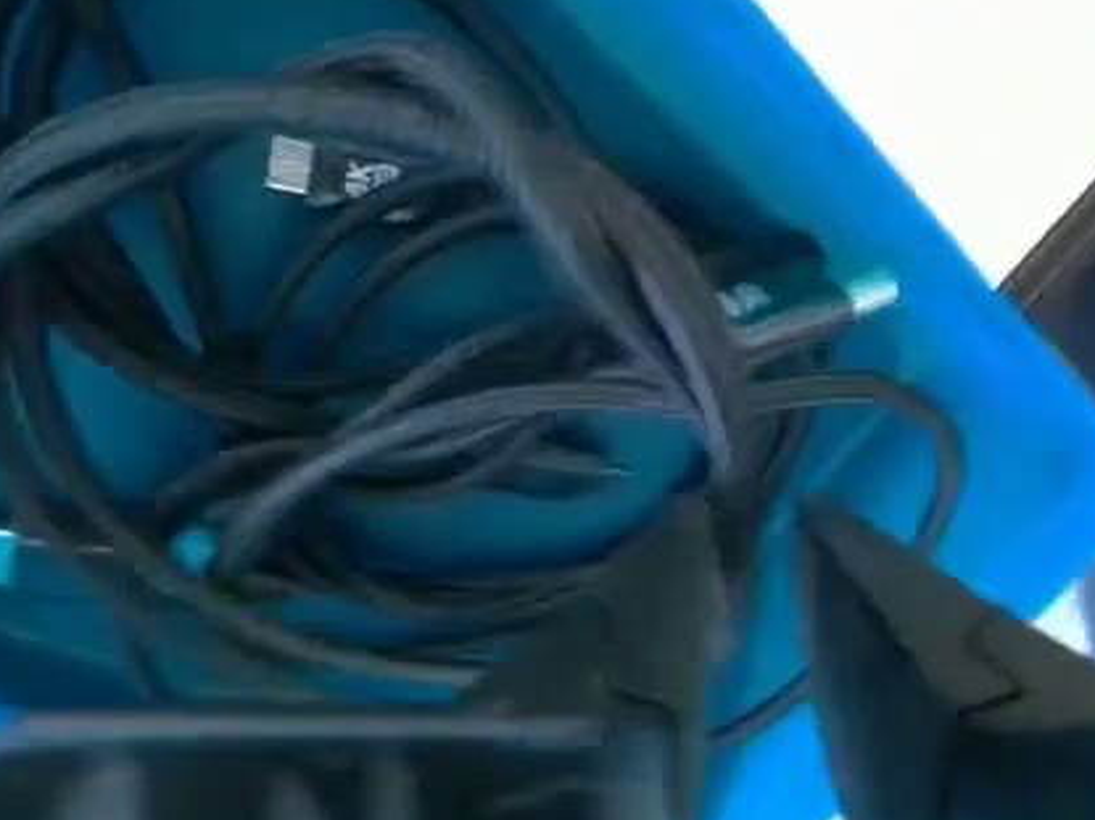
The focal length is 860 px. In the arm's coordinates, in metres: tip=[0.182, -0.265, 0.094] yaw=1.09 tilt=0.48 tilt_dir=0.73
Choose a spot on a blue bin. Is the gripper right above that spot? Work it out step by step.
Blue bin: at (719, 125)
Going straight down, the gripper lands at: (606, 375)
Error right in the picture ≈ 0.034 m
Error up in the picture ≈ 0.034 m
Picture right, in the arm's axes = (cos(yaw), sin(yaw)) = (cos(1.09), sin(1.09)) = (0.462, 0.887)
Picture up, in the arm's axes = (-sin(yaw), cos(yaw)) = (-0.887, 0.462)
Move = error right · picture right + error up · picture up = 0.034 · (0.462, 0.887) + 0.034 · (-0.887, 0.462) = (-0.014, 0.046) m
Target = tip + move = (0.182, -0.265) + (-0.014, 0.046) = (0.168, -0.219) m
Length of the move = √((-0.014)² + 0.046²) = 0.048 m
Lined up (within 0.02 m)? 0.048 ≥ 0.02, so no
